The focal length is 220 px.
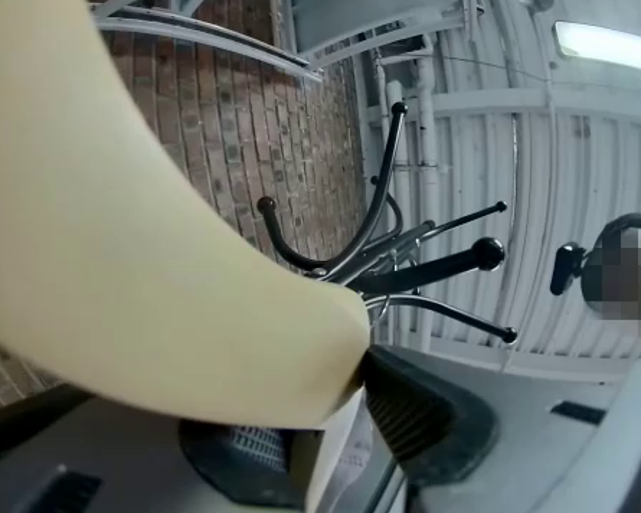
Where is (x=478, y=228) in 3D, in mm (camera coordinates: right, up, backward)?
(1126, 188, -1318)

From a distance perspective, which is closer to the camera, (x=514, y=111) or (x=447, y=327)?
(x=514, y=111)

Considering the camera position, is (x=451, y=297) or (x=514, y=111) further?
(x=451, y=297)

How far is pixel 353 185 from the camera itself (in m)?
1.207

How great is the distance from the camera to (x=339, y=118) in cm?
101.8

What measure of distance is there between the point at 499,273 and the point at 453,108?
120.1 cm

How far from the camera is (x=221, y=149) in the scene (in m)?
0.564

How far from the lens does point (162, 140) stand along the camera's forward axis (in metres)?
0.430

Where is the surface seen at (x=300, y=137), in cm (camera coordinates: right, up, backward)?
(-8.8, 48.5, -81.5)

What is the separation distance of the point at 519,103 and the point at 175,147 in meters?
1.608

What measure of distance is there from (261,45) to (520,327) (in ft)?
6.848

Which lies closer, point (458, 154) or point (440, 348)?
point (458, 154)

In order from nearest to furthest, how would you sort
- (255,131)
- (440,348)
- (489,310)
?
1. (255,131)
2. (489,310)
3. (440,348)

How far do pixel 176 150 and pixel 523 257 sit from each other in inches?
76.46

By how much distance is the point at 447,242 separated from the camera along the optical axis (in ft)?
4.882

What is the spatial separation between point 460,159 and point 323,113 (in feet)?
3.259

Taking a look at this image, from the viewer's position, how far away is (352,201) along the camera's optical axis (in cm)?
121.8

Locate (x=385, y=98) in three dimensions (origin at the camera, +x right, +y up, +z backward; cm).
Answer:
(35.4, 88.2, -100.6)

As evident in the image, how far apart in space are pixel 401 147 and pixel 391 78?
0.507m

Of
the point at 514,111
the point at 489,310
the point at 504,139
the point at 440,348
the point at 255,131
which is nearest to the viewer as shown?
the point at 255,131

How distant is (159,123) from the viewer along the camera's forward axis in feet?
1.354

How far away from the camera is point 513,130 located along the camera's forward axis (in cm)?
95.1

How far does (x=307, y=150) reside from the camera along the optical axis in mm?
862
